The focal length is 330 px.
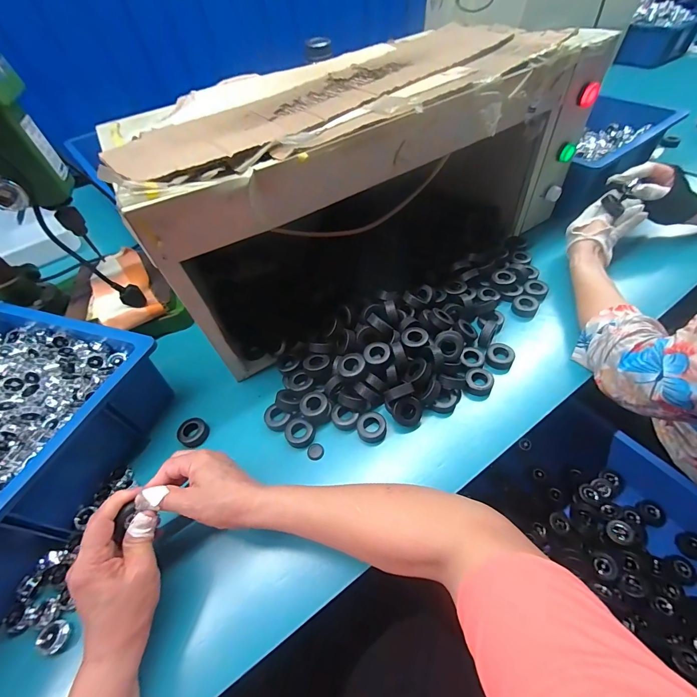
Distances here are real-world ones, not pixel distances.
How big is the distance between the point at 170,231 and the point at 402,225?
0.395 metres

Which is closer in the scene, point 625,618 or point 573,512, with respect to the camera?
point 625,618

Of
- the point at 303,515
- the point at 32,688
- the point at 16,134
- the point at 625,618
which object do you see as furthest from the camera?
the point at 625,618

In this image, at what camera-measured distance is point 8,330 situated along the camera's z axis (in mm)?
534

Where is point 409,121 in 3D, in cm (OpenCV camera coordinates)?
(7.1, -26.4, 38.5)

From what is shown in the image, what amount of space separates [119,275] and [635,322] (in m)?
0.828

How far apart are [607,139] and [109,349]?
114.6 cm

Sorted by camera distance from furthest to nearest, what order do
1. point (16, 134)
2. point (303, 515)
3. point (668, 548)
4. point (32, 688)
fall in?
point (668, 548) > point (16, 134) > point (32, 688) > point (303, 515)

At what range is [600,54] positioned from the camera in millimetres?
480

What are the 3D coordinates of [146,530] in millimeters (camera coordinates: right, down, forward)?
(-200, 180, 328)

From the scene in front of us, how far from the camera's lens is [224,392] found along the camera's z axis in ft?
1.701

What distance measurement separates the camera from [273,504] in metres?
0.324

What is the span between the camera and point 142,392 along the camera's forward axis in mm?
449

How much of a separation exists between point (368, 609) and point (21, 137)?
75.1cm

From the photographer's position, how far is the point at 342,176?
370 mm

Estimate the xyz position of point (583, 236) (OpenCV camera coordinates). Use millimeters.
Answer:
(387, -185, 545)

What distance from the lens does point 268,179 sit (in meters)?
0.344

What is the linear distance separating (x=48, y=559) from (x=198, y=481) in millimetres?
213

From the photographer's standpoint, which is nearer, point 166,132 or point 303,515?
point 303,515

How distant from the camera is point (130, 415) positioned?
1.426 feet

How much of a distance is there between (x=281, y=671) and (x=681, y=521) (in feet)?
2.318

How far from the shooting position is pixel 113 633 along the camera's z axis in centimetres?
28.5
